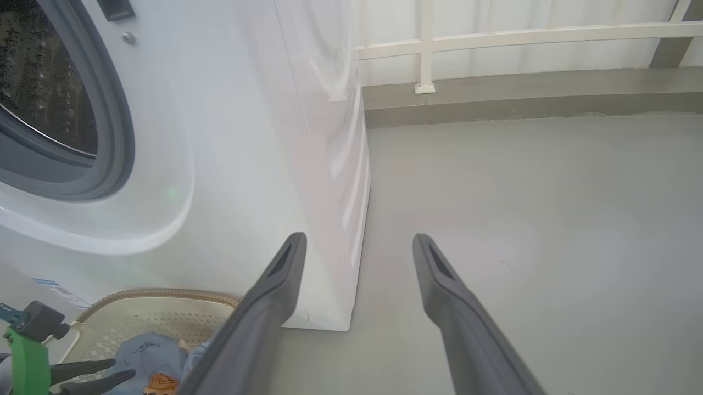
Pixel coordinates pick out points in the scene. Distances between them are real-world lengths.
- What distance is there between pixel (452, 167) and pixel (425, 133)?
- 22.9 cm.
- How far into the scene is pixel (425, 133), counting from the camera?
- 95.6 cm.
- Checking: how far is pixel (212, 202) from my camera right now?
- 26.6 cm.
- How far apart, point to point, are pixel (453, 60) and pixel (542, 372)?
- 112.7 cm.
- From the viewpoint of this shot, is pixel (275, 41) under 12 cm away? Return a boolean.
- False
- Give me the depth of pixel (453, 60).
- 108.3 cm.
